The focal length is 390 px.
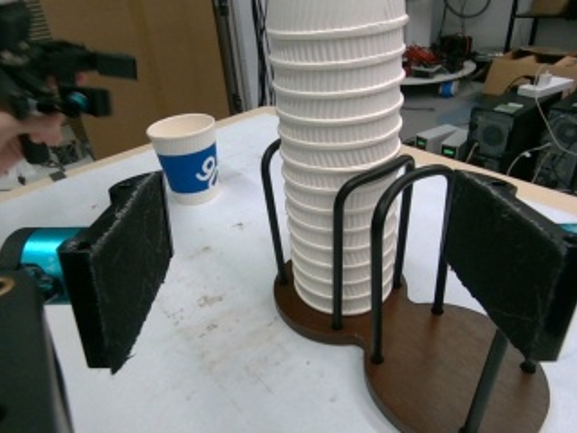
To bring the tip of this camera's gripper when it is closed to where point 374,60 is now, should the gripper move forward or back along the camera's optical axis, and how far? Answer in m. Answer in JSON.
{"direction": "forward", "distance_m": 0.087}

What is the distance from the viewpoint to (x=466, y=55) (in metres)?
3.06

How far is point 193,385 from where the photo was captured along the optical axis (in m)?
0.27

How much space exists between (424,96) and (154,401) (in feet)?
9.72

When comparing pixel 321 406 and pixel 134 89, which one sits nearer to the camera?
pixel 321 406

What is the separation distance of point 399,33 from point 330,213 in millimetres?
107

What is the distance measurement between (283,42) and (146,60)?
1819mm

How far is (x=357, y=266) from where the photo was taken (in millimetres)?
267

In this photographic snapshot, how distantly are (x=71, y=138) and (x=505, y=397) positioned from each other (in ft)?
7.71

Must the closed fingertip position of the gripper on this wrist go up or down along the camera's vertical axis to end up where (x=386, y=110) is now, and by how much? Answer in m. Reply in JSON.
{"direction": "up", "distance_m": 0.065}

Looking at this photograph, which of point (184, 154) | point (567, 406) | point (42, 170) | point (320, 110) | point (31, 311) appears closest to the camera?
point (31, 311)

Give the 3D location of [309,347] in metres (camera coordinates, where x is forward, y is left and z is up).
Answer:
(0.285, -0.015, -0.095)

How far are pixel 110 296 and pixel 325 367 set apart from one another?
0.721ft

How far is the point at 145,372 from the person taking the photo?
0.28 meters

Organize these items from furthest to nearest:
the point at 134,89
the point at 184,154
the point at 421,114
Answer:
1. the point at 421,114
2. the point at 134,89
3. the point at 184,154

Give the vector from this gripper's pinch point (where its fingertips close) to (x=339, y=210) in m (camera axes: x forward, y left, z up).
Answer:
(0.115, -0.024, 0.010)

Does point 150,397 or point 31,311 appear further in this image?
point 150,397

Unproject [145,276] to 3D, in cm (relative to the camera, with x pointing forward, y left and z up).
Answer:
(9.2, 3.4, -1.4)

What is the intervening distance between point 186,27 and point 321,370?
193.4 cm

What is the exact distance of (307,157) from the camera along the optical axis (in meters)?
0.23

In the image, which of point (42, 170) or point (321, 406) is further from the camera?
point (42, 170)

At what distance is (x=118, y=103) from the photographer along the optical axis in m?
1.79

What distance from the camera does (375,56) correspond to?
0.20 meters

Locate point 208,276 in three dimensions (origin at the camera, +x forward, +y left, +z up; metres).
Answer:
(0.360, 0.074, -0.056)

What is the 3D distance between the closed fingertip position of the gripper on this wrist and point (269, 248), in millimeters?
279

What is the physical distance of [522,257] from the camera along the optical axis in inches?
3.27

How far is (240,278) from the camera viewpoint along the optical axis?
1.162 feet
